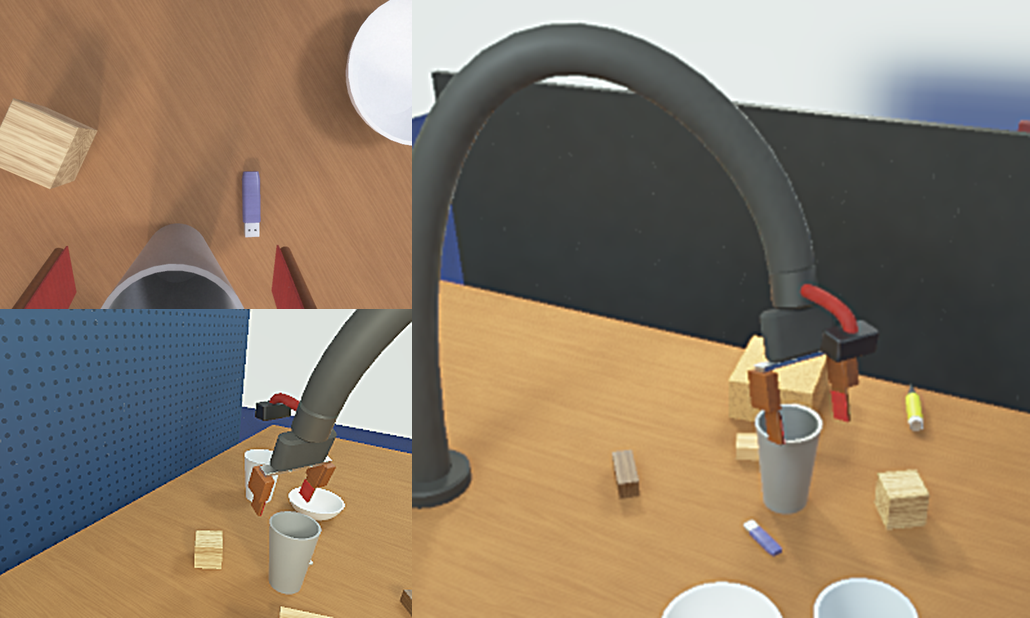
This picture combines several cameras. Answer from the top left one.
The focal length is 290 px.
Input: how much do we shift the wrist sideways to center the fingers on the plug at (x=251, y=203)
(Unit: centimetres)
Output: right 5.2 cm
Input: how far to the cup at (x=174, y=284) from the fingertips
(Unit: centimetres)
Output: 12.7 cm
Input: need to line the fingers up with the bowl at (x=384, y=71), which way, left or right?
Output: right
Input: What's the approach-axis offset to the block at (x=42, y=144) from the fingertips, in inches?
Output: 3.2 in
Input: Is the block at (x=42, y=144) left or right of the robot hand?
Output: left
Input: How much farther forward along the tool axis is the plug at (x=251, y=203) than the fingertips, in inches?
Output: 4.3 in
